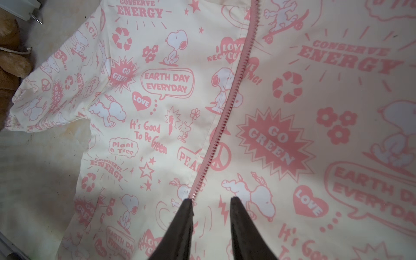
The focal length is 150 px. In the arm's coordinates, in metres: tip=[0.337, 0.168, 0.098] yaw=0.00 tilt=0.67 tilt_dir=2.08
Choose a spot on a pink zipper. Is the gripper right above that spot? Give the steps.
Pink zipper: pixel (227, 108)
Where the gripper would land: (234, 183)
Error right in the image ≈ -0.005 m
Error up in the image ≈ 0.080 m
Image right, in the arm's axes = (cos(yaw), sin(yaw)) = (cos(0.00), sin(0.00)) = (1.000, 0.000)
Image up, in the arm's axes = (-sin(yaw), cos(yaw)) = (0.000, 1.000)
Move = error right · image right + error up · image up = -0.005 · (1.000, 0.000) + 0.080 · (0.000, 1.000) = (-0.005, 0.080) m
New position = tip + move = (0.337, 0.168) + (-0.005, 0.080) = (0.332, 0.248) m
Distance to move = √((-0.005)² + 0.080²) = 0.080 m
Lined up (within 0.02 m)? 0.080 ≥ 0.02, so no
